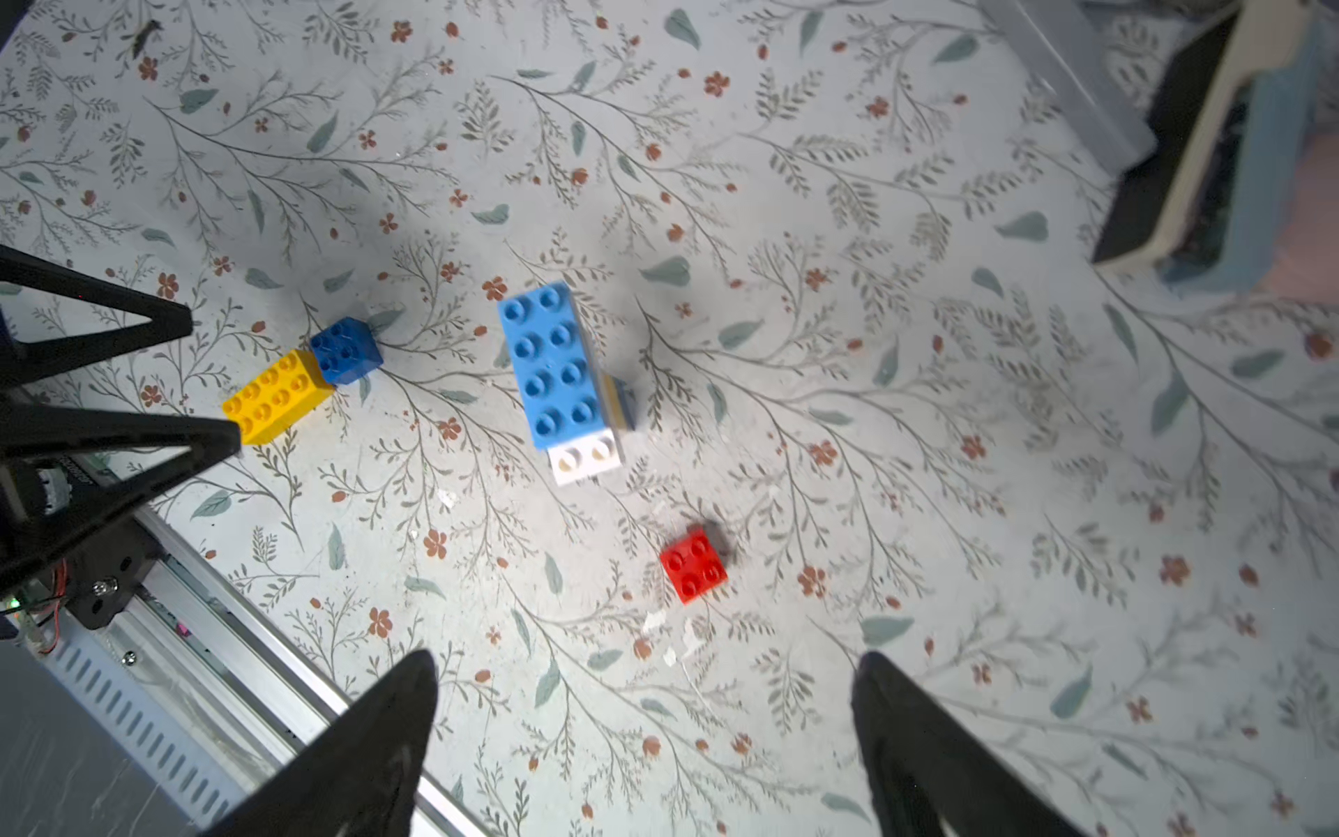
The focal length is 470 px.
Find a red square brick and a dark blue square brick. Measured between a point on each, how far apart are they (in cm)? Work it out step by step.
Red square brick: pixel (692, 563), depth: about 28.6 cm
Dark blue square brick: pixel (346, 349), depth: about 31.4 cm
Difference across the image: about 26.1 cm
Depth difference = 31.4 - 28.6 = 2.8 cm
Total distance = sqrt(difference across the image^2 + depth difference^2) = sqrt(26.1^2 + 2.8^2) = 26.2 cm
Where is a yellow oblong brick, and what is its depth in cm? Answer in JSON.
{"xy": [276, 395], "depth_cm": 31.5}
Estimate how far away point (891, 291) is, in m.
0.30
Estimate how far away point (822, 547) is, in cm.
29.8
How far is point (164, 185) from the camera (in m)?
0.36
